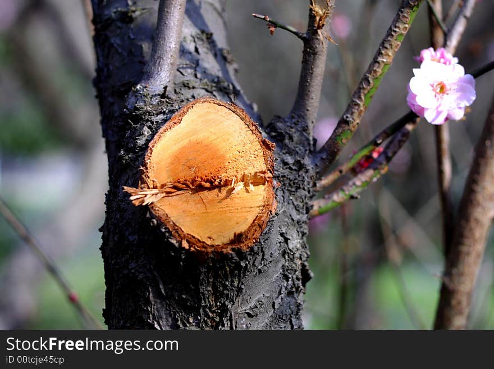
> What distance separates the pink plum blossom at [440, 91] from the camera (mm)? Answer in JSON.
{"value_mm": 391}
> Let me know the depth of the spot at pixel [146, 3]. (Unit: mm) Answer in JSON.
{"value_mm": 422}
> Any idea how far the spot at pixel [234, 196] is from the pink plum blossom at [440, 91] (mm)? Answer in JSON.
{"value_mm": 130}
> The spot at pixel [234, 196]: more than 400 millimeters from the lens or not? Answer in JSON.
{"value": false}
> what is distance of the spot at pixel [180, 154] to the camera
(Unit: mm) Answer in JSON.
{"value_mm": 337}
